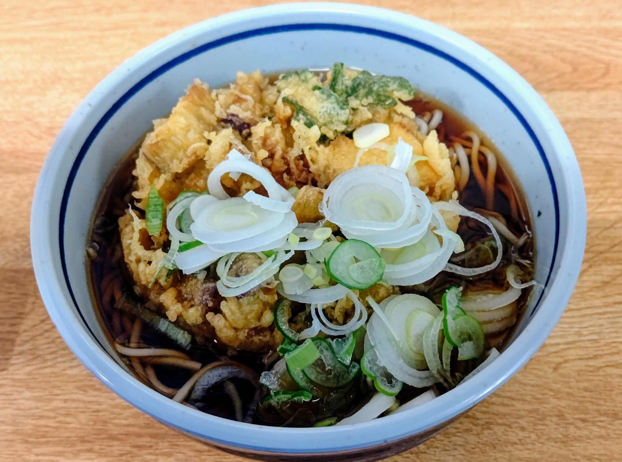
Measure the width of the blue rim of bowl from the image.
7.1 in

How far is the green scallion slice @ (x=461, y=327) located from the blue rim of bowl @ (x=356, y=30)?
4.4 in

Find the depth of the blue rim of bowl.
8.9 in

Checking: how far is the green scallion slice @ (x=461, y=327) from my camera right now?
7.1 in

